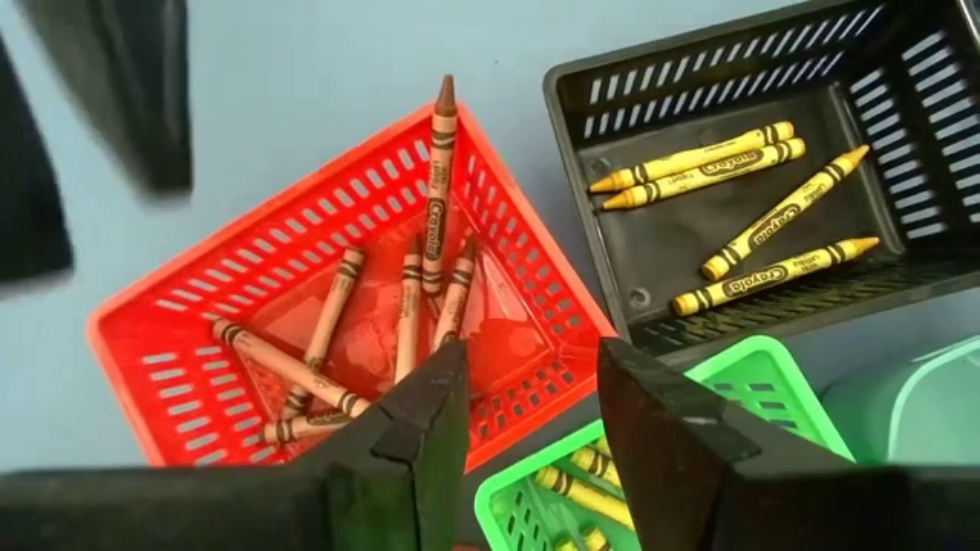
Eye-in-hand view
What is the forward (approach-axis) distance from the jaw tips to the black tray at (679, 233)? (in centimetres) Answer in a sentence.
The approach depth from the fingertips to the black tray at (679, 233) is about 11.6 cm.
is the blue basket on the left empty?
it's red, not blue, and not empty
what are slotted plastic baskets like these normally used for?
They're used for storing and sorting small items.
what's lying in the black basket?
yellow crayons
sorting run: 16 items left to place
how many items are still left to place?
16 items
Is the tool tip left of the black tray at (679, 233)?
yes
